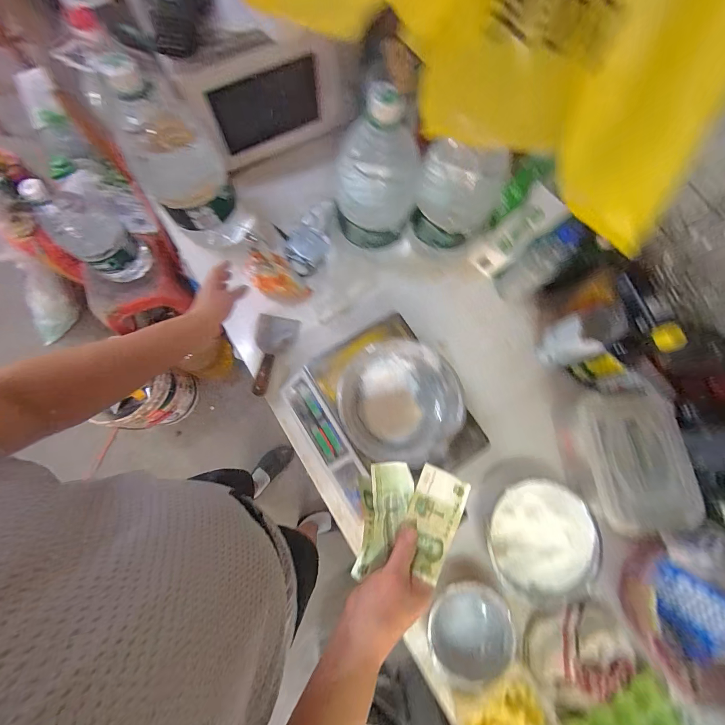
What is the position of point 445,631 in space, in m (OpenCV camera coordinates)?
(0.167, 0.540, 0.643)

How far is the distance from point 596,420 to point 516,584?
35.8cm

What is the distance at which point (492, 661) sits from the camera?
1.943ft

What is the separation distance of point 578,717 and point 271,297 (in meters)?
1.032

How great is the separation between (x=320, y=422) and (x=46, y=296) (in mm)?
1461

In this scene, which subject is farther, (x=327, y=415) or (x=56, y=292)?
(x=56, y=292)

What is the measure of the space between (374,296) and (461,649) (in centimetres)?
76.6

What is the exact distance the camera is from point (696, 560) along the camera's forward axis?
556mm

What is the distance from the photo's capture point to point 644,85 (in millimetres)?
175

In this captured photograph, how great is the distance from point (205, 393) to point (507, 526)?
52.97 inches

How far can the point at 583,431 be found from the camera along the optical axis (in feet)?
2.090

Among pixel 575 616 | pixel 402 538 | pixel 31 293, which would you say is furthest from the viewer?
pixel 31 293

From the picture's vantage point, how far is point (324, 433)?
65.8 centimetres

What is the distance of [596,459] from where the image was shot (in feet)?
2.028

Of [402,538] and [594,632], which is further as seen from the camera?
[594,632]

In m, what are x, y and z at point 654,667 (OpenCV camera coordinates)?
(0.519, 0.542, 0.569)

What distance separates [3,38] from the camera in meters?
1.334

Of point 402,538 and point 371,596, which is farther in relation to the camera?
point 402,538

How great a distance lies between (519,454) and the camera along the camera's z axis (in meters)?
0.705

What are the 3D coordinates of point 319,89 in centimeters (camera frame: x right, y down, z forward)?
(-10.9, -68.7, 80.5)

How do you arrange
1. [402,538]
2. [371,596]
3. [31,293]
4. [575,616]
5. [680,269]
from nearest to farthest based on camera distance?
[371,596] < [402,538] < [680,269] < [575,616] < [31,293]

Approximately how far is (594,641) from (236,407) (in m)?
1.410

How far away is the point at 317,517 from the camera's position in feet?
4.379
